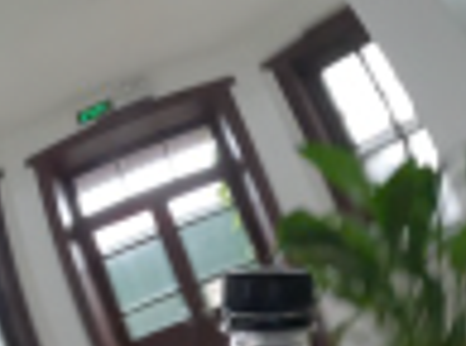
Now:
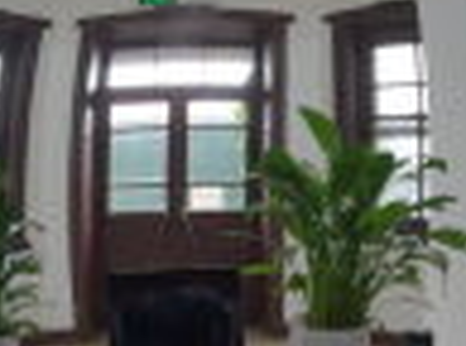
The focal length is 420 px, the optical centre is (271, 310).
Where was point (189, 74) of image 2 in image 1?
[157, 174]
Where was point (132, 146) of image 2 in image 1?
[130, 265]
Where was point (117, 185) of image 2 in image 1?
[132, 309]
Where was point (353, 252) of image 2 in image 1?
[433, 295]
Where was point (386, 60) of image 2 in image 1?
[337, 83]
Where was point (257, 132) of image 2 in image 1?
[247, 206]
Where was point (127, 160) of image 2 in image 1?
[132, 281]
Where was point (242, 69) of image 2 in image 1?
[206, 149]
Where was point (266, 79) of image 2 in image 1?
[234, 149]
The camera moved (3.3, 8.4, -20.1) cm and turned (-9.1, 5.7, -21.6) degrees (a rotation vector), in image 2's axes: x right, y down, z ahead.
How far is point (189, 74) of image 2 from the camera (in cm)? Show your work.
Match in image 1: (157, 174)
Lens distortion: too large to triangulate
Depth ≈ 356.8 cm
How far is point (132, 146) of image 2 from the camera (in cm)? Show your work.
Match in image 1: (130, 265)
Lens distortion: too large to triangulate
Depth ≈ 367.4 cm
